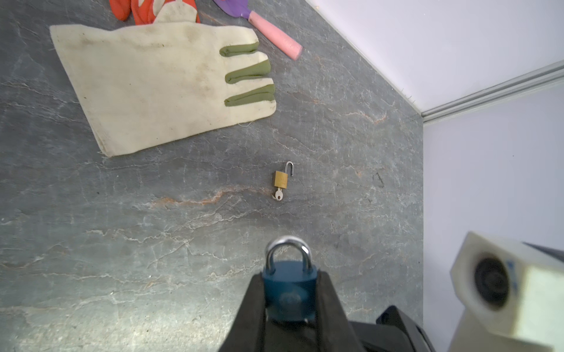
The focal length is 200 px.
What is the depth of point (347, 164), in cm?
43.6
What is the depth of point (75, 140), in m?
0.208
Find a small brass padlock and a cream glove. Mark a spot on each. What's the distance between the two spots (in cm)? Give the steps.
Small brass padlock: at (280, 176), depth ~ 32.8 cm
Cream glove: at (161, 81), depth ~ 25.1 cm
Offset in the image plane ~ 18.9 cm
Depth offset = 32.8 - 25.1 = 7.7 cm
Straight-line distance = sqrt(offset in the image plane**2 + depth offset**2) = sqrt(18.9**2 + 7.7**2) = 20.4 cm
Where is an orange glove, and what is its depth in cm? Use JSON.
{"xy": [147, 17], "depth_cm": 24.7}
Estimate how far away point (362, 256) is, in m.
0.423
